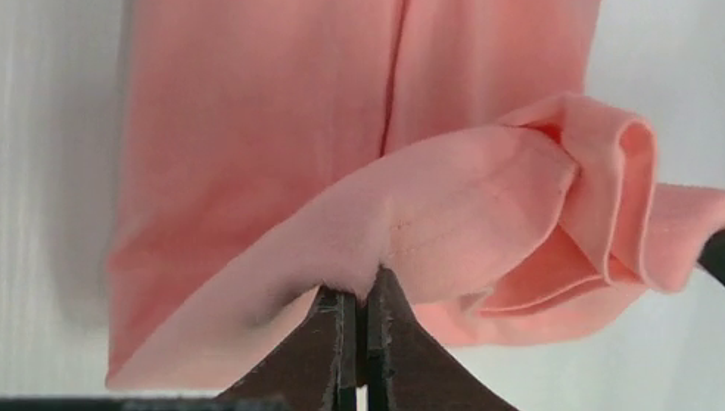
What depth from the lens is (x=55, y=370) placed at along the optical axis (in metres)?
0.225

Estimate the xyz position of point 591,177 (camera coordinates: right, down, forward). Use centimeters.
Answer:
(6.9, -0.8, 19.0)

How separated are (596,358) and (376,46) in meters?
0.252

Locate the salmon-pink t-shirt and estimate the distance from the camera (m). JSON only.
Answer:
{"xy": [277, 25], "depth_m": 0.231}

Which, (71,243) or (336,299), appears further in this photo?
(71,243)

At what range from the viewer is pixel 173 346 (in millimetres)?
175

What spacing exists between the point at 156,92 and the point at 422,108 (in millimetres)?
109

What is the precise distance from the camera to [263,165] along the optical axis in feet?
0.791

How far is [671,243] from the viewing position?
0.656 feet

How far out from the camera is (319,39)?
0.790 ft

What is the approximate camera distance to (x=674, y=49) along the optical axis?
0.360 meters

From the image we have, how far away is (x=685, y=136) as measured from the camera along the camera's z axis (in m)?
0.385

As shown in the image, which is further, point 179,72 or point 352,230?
point 179,72

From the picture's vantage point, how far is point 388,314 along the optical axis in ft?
0.361

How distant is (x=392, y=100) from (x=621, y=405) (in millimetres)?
284

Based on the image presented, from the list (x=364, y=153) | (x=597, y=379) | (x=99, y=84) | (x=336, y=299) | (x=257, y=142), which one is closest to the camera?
(x=336, y=299)

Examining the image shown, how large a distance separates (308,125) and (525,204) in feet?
0.329

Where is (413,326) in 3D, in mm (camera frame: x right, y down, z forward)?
(8, 20, 105)
